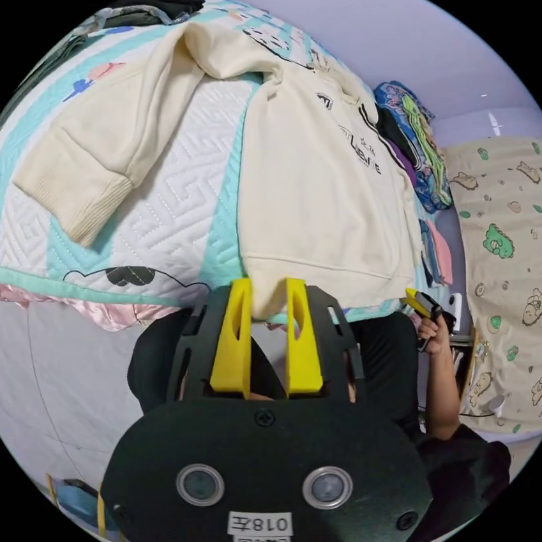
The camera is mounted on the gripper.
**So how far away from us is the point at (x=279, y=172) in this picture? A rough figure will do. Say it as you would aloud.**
Twenty-five centimetres

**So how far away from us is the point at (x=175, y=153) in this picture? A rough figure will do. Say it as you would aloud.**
Seventeen centimetres

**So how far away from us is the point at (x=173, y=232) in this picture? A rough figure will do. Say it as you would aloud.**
Eighteen centimetres

